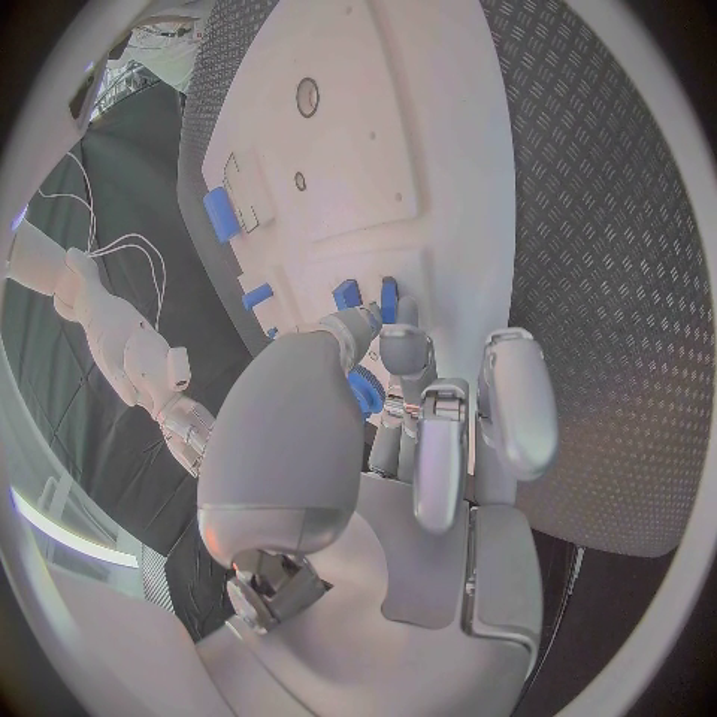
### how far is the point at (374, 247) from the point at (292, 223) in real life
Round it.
About 4 in

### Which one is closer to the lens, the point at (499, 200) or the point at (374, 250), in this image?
The point at (499, 200)

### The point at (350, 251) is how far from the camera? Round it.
About 6 in

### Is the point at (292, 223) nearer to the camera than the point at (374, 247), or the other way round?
The point at (374, 247)

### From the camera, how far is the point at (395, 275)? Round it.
About 5 in

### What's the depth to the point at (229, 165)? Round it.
About 6 in

